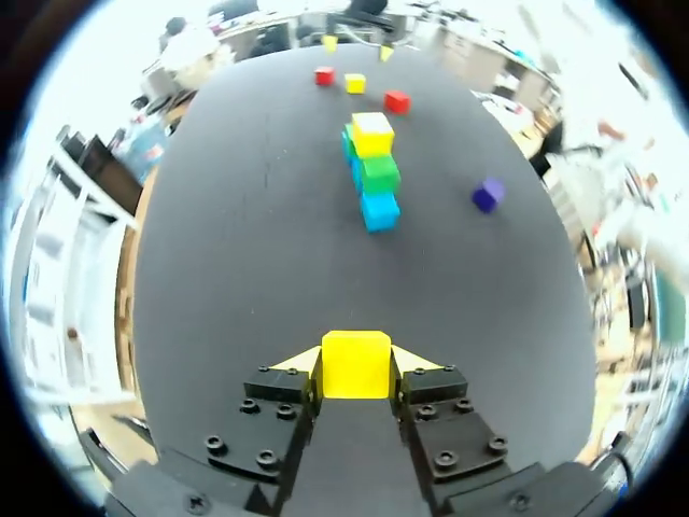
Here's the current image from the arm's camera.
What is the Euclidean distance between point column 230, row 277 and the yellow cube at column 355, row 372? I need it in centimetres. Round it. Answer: 18 centimetres
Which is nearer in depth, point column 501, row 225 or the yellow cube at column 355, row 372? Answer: the yellow cube at column 355, row 372
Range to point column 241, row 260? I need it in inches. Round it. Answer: 9 inches
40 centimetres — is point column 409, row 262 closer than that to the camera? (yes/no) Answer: yes
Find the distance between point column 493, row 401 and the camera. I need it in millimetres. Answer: 182 millimetres
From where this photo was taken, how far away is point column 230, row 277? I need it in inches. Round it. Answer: 8 inches
